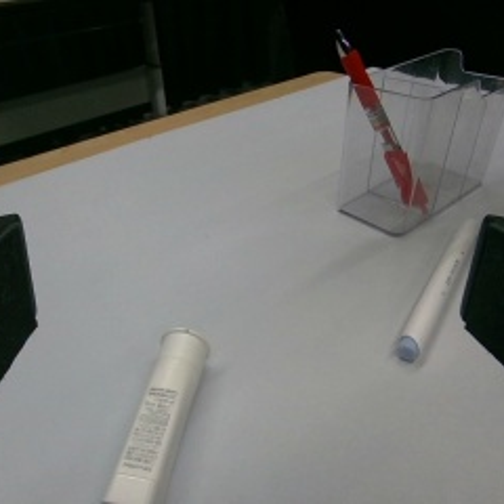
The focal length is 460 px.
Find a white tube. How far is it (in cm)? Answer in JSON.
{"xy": [137, 486], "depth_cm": 17.8}
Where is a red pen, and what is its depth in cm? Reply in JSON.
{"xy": [412, 194], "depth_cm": 31.6}
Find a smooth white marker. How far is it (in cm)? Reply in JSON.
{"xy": [416, 334], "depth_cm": 24.1}
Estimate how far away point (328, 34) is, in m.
1.386
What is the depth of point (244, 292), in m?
0.297
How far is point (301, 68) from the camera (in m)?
1.572
